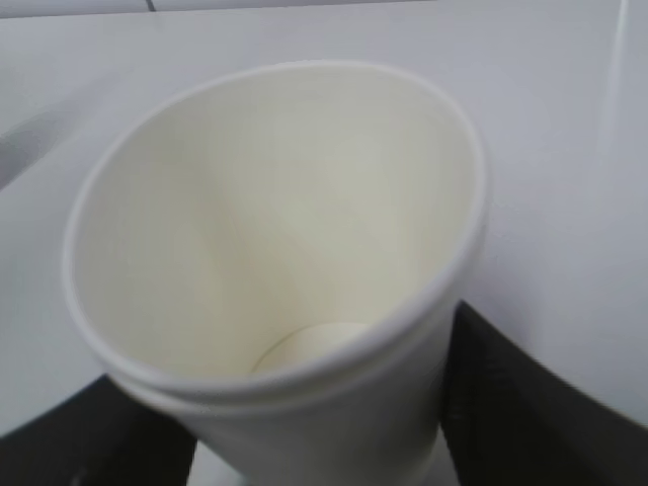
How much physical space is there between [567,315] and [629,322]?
1.6 centimetres

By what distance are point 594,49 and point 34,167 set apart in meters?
0.32

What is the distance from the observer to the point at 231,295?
13.4 cm

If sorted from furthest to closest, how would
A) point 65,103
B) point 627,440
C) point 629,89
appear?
point 65,103
point 629,89
point 627,440

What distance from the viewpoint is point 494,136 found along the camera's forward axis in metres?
0.23

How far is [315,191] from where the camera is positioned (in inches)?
4.88

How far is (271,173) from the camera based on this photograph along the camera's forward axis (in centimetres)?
12.0

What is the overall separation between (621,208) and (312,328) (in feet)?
0.39

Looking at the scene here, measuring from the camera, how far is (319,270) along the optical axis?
144 millimetres

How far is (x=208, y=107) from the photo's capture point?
0.353ft

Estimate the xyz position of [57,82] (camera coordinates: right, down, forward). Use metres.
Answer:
(-0.210, -0.111, 0.391)

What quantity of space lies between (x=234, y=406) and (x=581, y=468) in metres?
0.04

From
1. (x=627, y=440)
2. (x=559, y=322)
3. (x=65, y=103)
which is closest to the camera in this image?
(x=627, y=440)

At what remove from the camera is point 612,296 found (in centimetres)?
15.3

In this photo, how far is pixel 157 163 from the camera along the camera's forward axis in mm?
105

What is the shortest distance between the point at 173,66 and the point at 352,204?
29.3 cm

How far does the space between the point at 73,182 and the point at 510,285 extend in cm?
22.9

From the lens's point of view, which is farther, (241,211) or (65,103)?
(65,103)

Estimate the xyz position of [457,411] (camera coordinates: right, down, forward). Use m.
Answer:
(0.027, 0.038, 0.103)

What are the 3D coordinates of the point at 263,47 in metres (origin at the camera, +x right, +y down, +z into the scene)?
(-0.045, -0.128, 0.360)

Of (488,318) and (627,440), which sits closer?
(627,440)

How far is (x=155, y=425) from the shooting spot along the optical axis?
0.08 meters

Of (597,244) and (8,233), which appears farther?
(8,233)
